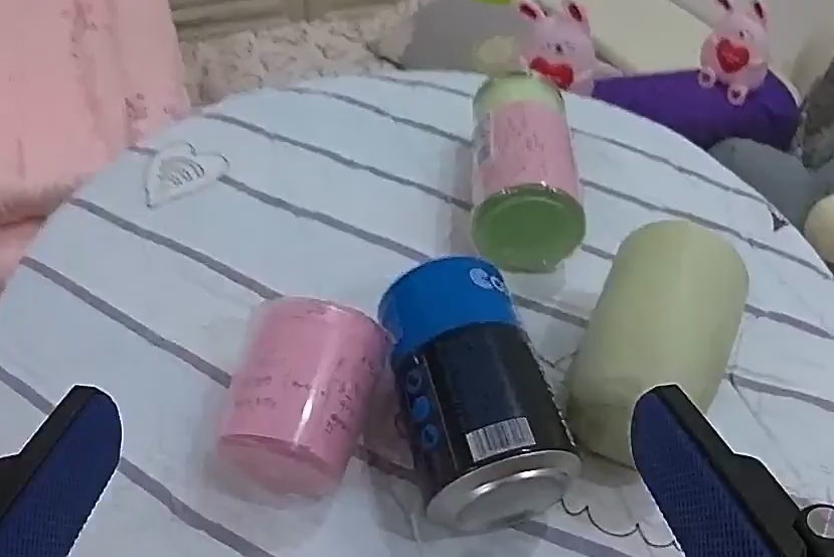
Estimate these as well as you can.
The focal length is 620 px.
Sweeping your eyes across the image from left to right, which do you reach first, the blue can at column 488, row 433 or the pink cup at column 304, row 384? The pink cup
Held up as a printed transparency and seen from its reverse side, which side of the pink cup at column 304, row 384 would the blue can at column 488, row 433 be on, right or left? Left
